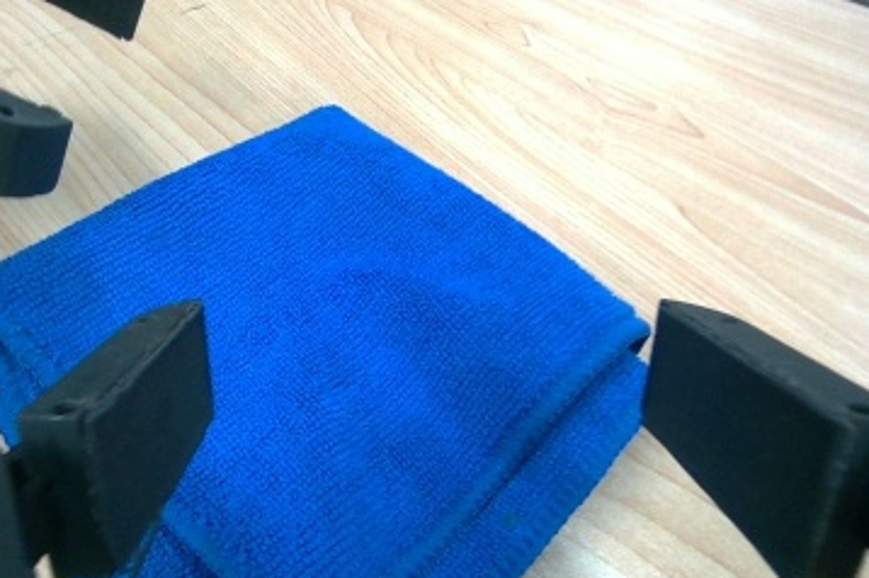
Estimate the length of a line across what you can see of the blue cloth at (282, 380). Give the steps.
Actual size ~ 13.0 cm
Edges: (158, 532), (449, 177)
Size in pixels = sqrt((449 - 158)**2 + (532 - 177)**2) = 459 px
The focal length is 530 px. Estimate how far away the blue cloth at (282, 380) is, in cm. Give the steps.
Depth = focal length * actual size / size in pixels = 530 * 13.0 / 459 = 15.0 cm
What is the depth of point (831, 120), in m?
0.24
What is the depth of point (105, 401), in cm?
6.3
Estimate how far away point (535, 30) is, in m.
0.29
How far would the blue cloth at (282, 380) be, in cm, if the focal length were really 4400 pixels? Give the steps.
Depth = focal length * actual size / size in pixels = 4400 * 13.0 / 459 = 124.6 cm
